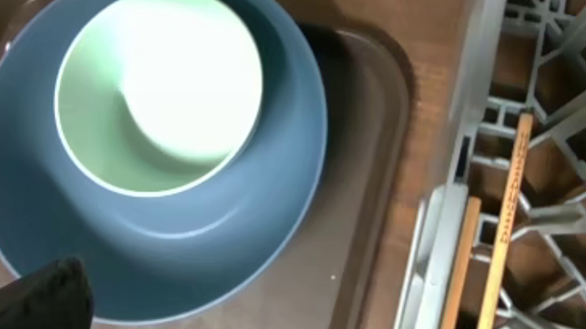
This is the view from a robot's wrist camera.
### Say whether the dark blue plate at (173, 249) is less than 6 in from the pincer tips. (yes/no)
No

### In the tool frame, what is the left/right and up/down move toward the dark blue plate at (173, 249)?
Left: 3.9 in / down: 5.3 in

